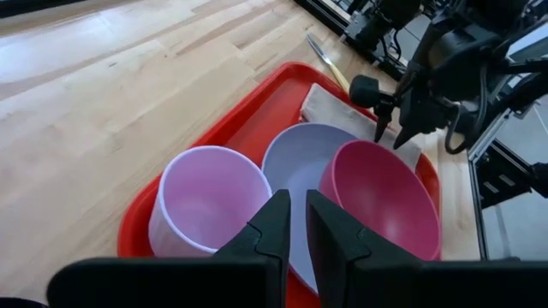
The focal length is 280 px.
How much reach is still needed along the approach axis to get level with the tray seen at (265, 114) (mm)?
The gripper's remaining advance to be level with the tray seen at (265, 114) is 318 mm.

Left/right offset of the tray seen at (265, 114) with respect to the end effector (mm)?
I need to move sideways to line up with the tray seen at (265, 114), and the move is 26 mm to the left.

